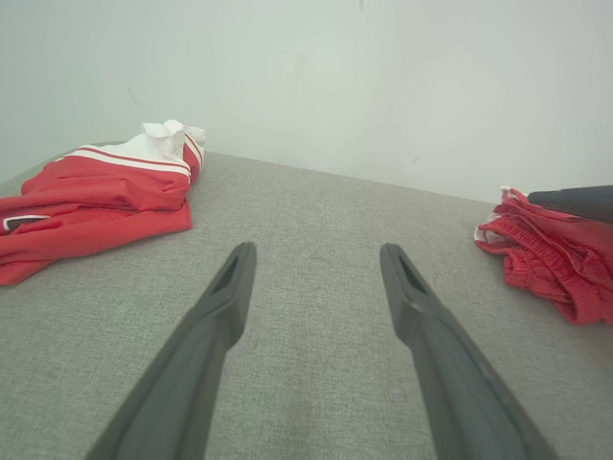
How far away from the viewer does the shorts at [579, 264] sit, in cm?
Around 25.3 cm.

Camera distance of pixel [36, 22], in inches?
The depth is 21.7 in.

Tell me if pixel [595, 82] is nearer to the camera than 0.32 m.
Nope.

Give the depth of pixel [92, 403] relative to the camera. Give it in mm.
165 mm.

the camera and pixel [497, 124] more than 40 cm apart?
Yep.

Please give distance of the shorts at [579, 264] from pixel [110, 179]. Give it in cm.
~41.7 cm

